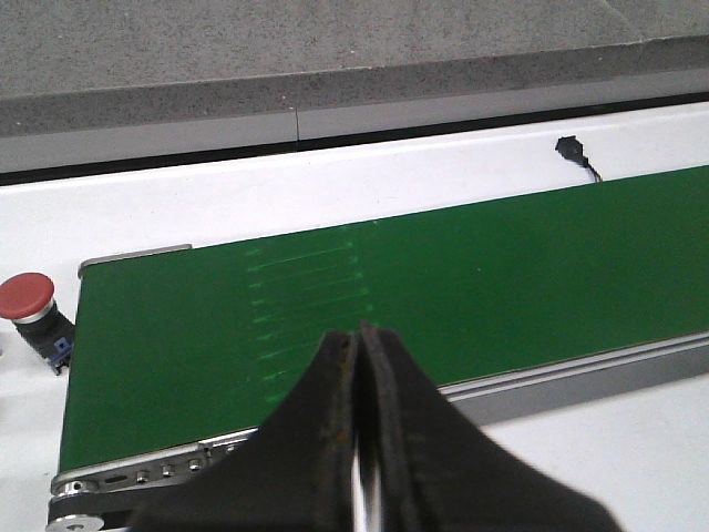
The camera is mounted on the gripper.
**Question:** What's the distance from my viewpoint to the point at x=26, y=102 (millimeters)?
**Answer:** 489 millimeters

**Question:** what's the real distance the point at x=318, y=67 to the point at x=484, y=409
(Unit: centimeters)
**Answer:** 35.1 centimeters

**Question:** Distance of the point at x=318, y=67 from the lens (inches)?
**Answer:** 21.0 inches

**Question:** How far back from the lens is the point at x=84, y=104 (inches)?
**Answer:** 19.8 inches

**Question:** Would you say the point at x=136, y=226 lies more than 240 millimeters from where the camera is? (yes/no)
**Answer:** Yes

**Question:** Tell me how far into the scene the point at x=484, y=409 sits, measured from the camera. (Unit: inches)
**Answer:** 14.4 inches

